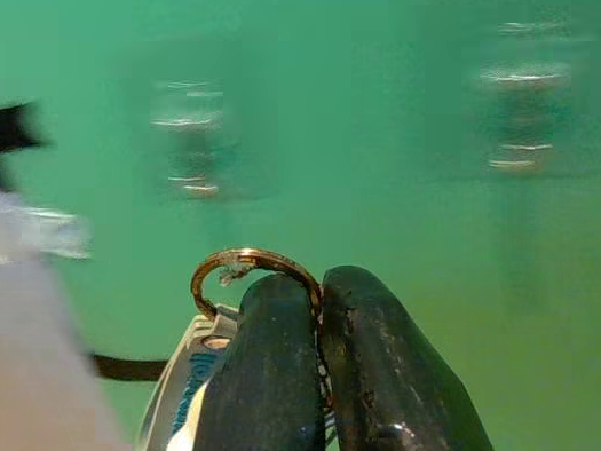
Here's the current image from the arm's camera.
<question>From this vantage point, how far off is pixel (116, 23)?</question>
<answer>roughly 0.151 meters</answer>
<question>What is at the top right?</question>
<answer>It is a blurry, shiny metal fixture on the green surface.</answer>
<question>Need the closer of pixel (284, 16) and pixel (518, 275) to the camera.</question>
<answer>pixel (284, 16)</answer>
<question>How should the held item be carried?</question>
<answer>Keep the gripper firmly closed on it and move slowly so that it doesn't slip or swing.</answer>
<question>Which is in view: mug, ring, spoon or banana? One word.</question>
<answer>Ring</answer>
<question>So how far away from us is the white tag at pixel (173, 398) in this picture?</question>
<answer>roughly 0.097 meters</answer>
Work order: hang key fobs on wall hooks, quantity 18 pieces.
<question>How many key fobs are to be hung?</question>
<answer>The work order calls for 18 pieces.</answer>
